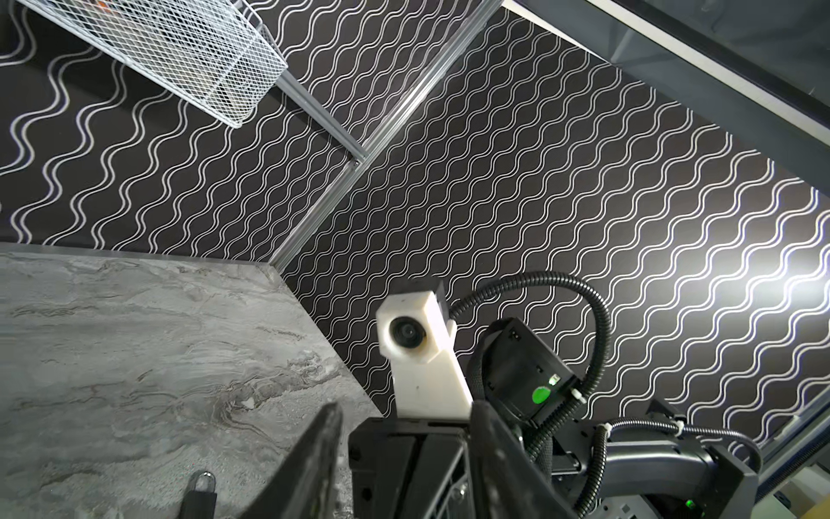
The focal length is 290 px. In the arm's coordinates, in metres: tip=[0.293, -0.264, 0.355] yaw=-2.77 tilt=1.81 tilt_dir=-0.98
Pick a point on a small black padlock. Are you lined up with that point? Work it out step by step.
Small black padlock: at (200, 498)
Going straight down, the gripper lands: below the image
Offset right in the image ≈ -0.004 m
Offset up in the image ≈ 0.199 m
Image right, in the arm's axes = (cos(yaw), sin(yaw)) = (cos(-2.77), sin(-2.77)) = (-0.932, -0.363)
Image up, in the arm's axes = (-sin(yaw), cos(yaw)) = (0.363, -0.932)
Move = offset right * image right + offset up * image up = -0.004 * (-0.932, -0.363) + 0.199 * (0.363, -0.932) = (0.076, -0.184) m
Goal = tip + move = (0.293, -0.264) + (0.076, -0.184) = (0.369, -0.448) m
Distance to move = sqrt(0.076^2 + (-0.184)^2) = 0.199 m
Lined up (within 0.02 m)? 0.199 >= 0.02, so no
